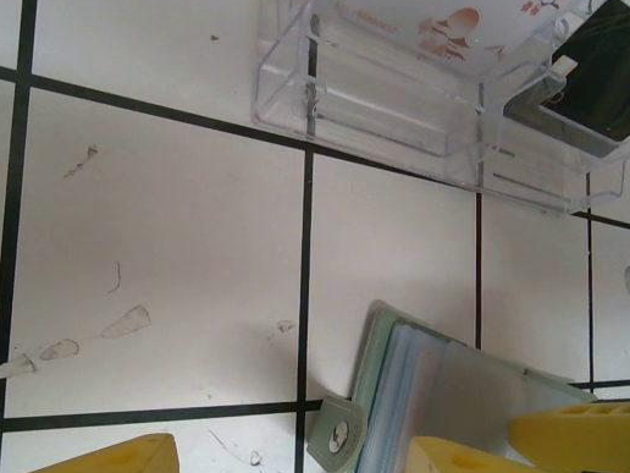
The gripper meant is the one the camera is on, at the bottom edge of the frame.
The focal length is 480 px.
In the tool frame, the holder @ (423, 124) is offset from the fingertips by 6.0 cm right, 3.9 cm up and 16.1 cm forward.
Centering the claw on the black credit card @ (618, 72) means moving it 13.7 cm right and 6.2 cm up.
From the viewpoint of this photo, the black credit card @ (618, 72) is 20.0 cm away.
